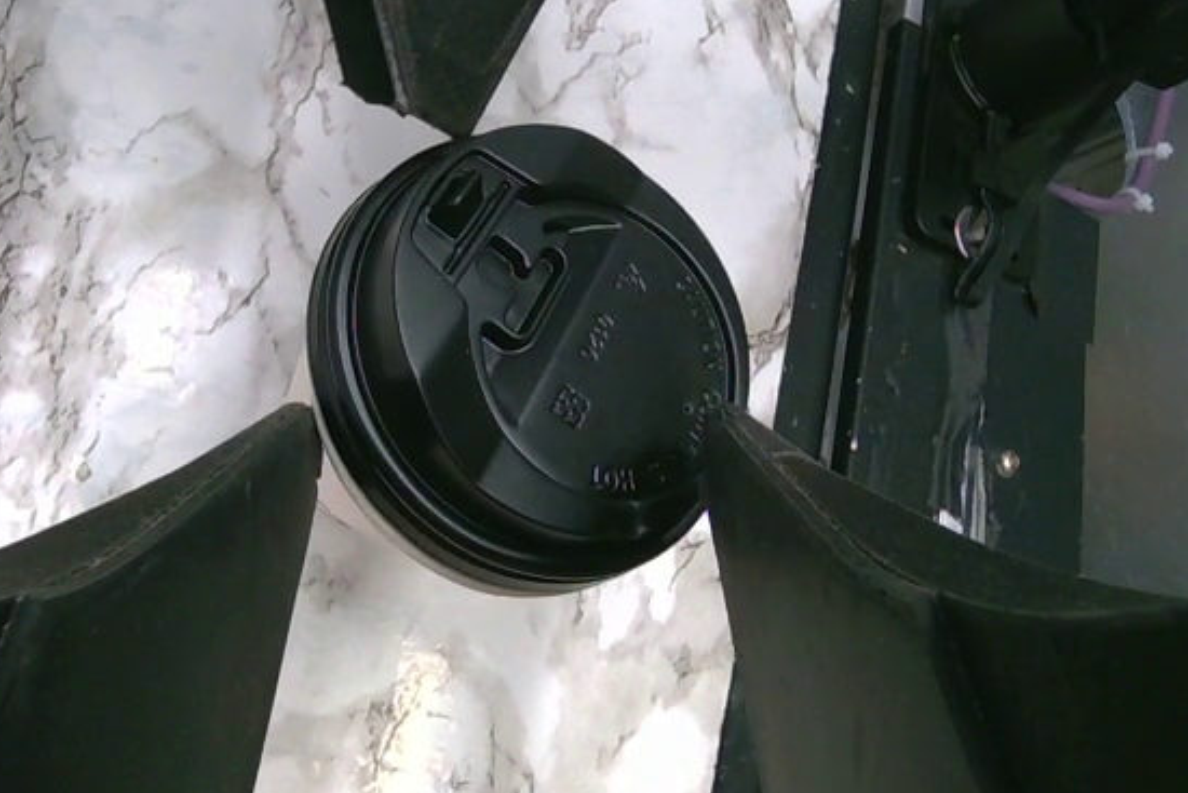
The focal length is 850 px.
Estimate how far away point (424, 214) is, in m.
0.140
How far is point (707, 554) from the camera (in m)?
0.296
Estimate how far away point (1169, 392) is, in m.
0.404
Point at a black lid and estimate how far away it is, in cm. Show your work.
Position in the image: (525, 329)
Edge pixels: (389, 178), (669, 543)
Span in the image = √((669 - 389)² + (543 - 178)²) = 460 px
Physical span ≈ 7.9 cm
Depth = focal length · physical span / span in the image = 850 · 7.9 / 460 = 14.6 cm
